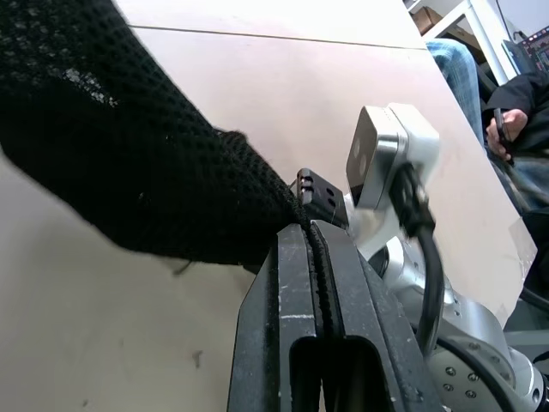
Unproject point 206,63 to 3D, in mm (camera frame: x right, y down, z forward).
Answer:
(-54, -113, 263)

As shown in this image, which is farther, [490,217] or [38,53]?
[490,217]

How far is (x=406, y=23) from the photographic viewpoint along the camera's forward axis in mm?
587

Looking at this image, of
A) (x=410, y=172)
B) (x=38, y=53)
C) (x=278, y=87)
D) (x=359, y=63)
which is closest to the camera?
(x=38, y=53)

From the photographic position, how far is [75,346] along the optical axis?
0.139m

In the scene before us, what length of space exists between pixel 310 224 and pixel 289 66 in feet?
0.880

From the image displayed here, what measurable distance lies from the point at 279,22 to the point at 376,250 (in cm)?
27.2

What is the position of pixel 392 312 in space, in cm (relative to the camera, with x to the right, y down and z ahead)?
(2.2, 2.0, 6.3)

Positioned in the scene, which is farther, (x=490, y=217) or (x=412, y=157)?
(x=490, y=217)

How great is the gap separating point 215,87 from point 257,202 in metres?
0.188

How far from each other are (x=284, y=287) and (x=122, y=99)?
0.207ft

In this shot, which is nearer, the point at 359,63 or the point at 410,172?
the point at 410,172

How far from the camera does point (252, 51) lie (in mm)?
301

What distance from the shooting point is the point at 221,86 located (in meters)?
0.262

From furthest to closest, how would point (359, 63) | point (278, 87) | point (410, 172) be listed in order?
point (359, 63) → point (278, 87) → point (410, 172)

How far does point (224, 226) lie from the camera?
98 millimetres

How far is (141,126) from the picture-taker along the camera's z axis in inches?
3.42

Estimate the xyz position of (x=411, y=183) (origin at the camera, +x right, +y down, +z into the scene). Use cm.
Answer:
(5.2, -0.9, 12.8)

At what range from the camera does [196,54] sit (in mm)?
262

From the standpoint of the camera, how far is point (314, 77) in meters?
0.346

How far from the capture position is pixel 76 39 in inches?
3.29

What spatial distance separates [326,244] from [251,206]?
0.090 feet

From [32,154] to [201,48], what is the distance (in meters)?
0.200
